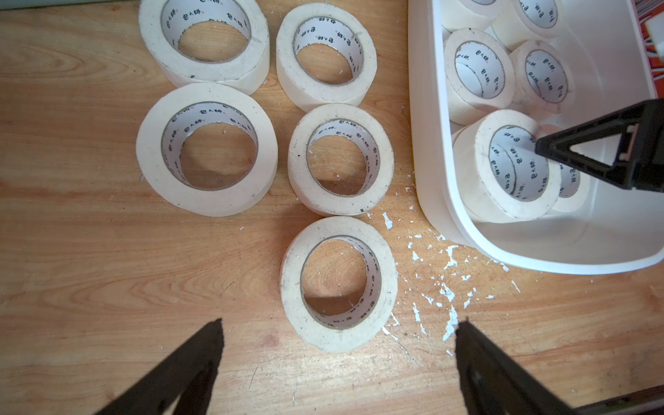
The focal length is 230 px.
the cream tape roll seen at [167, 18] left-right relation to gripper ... Left.
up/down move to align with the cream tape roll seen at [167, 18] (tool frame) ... 13.4 centimeters up.
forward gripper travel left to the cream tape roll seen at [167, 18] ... 20.9 centimeters.
